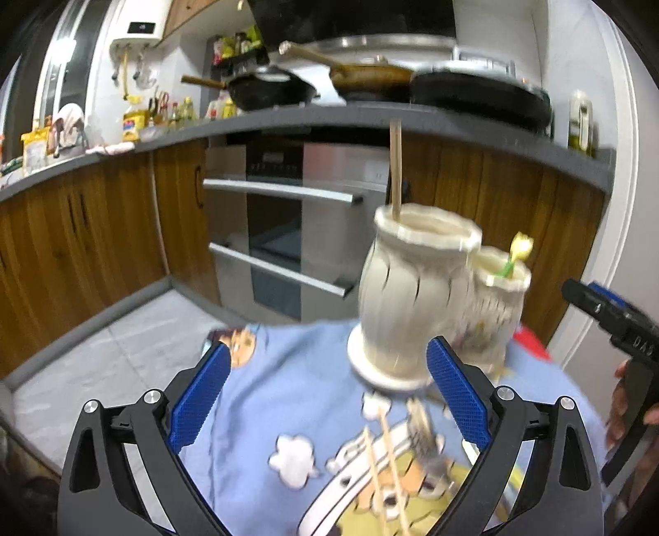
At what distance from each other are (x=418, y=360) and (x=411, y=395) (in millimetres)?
50

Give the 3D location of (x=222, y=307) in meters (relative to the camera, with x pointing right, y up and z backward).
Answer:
(-0.435, -0.142, -0.958)

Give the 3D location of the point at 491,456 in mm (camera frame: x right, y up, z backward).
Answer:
(40, -46, -40)

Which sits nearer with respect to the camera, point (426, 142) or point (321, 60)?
point (426, 142)

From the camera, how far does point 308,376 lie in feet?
0.74

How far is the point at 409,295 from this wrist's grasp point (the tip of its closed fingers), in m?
0.07

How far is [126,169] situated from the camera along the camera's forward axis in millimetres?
767

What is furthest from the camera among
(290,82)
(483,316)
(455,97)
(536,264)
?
(290,82)

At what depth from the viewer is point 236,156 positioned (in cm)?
61.9

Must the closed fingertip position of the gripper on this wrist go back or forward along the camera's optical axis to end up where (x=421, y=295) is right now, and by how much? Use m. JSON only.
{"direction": "forward", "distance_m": 0.031}

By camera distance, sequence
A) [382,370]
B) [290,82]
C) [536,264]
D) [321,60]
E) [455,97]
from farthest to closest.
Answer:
[290,82] > [321,60] > [536,264] > [455,97] > [382,370]

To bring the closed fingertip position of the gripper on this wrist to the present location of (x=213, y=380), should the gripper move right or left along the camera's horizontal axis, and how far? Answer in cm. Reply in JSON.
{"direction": "left", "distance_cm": 4.6}

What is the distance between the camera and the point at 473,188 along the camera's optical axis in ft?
1.26

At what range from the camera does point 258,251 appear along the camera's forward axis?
715 millimetres

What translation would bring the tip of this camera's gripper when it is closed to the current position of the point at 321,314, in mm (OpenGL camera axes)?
(-22, -81, -552)

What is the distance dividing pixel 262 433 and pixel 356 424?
0.08 meters

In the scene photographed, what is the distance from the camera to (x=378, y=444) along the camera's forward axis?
16.9 centimetres

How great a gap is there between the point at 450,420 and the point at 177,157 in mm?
1057

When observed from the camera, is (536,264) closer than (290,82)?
Yes

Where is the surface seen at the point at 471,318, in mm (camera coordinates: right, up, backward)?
(118, -38, -185)

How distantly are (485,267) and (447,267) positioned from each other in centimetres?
11.7

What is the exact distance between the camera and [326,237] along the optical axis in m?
0.58

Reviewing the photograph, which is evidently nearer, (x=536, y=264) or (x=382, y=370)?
(x=382, y=370)

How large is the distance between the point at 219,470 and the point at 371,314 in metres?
0.17

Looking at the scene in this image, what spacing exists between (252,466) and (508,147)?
51.6 cm

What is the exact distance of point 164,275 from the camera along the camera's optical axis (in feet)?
3.71

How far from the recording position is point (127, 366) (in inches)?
28.02
